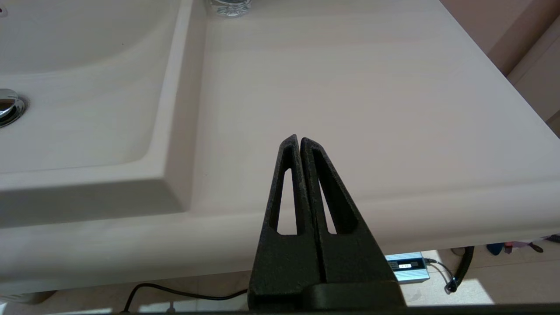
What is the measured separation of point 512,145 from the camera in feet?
0.946

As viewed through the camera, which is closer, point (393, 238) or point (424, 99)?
point (393, 238)

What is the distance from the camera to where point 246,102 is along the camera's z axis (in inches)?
13.22

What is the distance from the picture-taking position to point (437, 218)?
9.27 inches

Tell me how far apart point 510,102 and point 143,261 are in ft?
1.365

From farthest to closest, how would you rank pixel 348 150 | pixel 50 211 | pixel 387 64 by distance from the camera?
pixel 387 64
pixel 348 150
pixel 50 211

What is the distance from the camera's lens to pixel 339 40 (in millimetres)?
418

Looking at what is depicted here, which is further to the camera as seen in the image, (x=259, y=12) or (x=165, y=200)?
(x=259, y=12)

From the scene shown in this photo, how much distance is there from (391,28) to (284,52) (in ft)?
0.584

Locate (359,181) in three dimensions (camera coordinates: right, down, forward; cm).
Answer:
(7.3, 2.2, 26.5)

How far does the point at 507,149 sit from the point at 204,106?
329 mm

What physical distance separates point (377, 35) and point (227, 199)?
0.340 metres

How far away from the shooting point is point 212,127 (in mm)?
309

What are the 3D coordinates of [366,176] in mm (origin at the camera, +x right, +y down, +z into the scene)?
(81, 17, 269)

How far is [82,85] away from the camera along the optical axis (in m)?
0.403

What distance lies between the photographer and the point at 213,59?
1.273 feet

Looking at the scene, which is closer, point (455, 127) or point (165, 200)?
point (165, 200)

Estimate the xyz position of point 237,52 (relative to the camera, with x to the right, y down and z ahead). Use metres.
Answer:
(-0.063, -0.150, 0.398)

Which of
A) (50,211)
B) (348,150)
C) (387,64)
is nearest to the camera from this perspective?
(50,211)

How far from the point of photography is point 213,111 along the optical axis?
326mm

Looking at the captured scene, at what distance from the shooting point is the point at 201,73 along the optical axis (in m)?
0.360

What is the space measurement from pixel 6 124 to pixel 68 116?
0.072 m

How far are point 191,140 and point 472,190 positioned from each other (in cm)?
26.2
